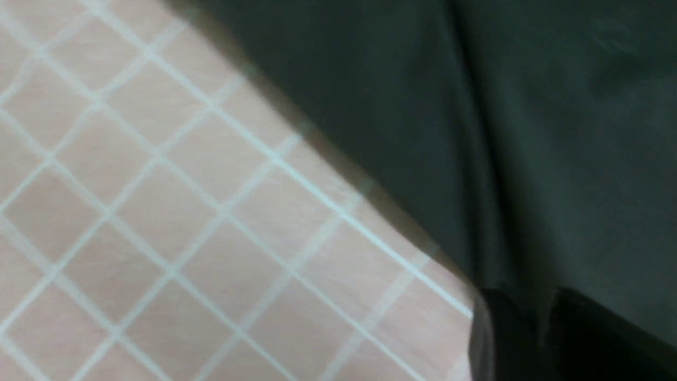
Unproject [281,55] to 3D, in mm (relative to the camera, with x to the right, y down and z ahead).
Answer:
(-32, -76, 275)

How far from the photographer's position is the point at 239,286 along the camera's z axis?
0.821 ft

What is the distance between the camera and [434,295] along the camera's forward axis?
9.56 inches

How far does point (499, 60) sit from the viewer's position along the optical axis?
264mm

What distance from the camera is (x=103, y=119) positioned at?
275mm

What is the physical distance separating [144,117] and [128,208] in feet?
0.169

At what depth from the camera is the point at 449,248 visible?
24.6 cm

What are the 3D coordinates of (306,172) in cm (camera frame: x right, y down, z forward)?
(-1.7, -1.0, 26.2)

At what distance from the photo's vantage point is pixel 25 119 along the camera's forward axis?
0.278 meters

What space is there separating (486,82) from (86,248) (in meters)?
0.231

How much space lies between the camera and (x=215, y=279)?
25.2 cm

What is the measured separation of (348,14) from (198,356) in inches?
7.78

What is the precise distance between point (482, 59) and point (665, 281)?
0.146 metres

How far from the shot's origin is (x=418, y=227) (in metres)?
0.251

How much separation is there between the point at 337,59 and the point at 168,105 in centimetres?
9.7

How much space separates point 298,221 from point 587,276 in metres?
0.148

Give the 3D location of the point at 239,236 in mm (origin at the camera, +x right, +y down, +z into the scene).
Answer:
(-52, 24, 256)

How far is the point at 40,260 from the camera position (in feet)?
0.854
